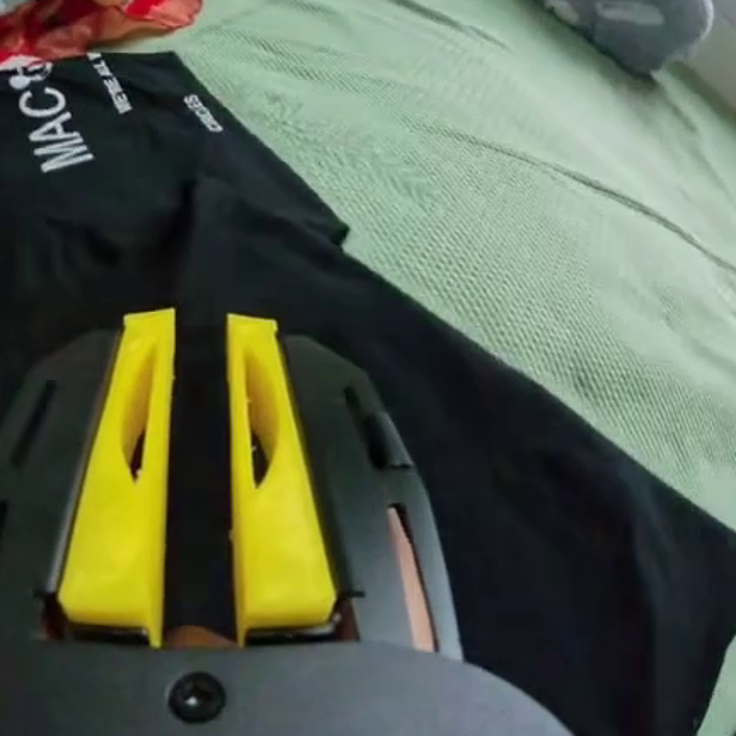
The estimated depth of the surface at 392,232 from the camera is 0.361 m.
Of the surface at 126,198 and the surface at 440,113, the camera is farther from the surface at 440,113.
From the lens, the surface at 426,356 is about 0.304 m away.
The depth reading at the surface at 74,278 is 0.247 m.
